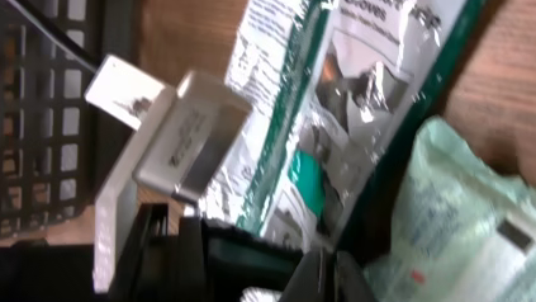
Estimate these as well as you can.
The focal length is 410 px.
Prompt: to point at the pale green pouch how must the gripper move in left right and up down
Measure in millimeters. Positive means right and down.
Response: 54, 28

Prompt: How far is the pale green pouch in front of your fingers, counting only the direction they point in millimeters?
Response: 26

